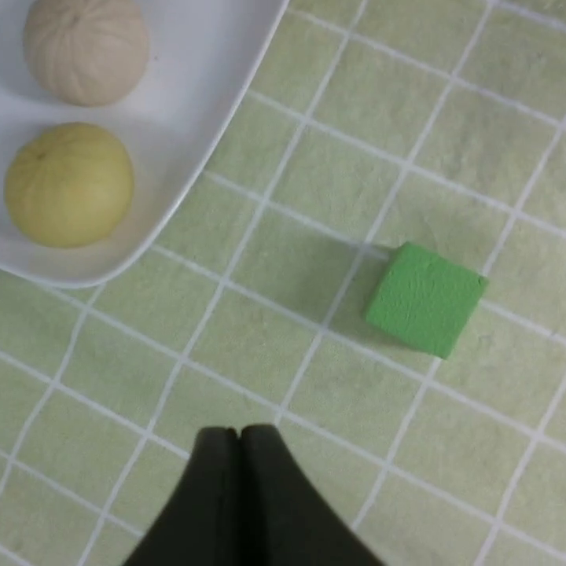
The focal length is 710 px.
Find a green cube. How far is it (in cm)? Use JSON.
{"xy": [420, 307], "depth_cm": 27.2}
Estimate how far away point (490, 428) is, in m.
0.300
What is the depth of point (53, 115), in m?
0.326
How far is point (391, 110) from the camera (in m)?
0.312
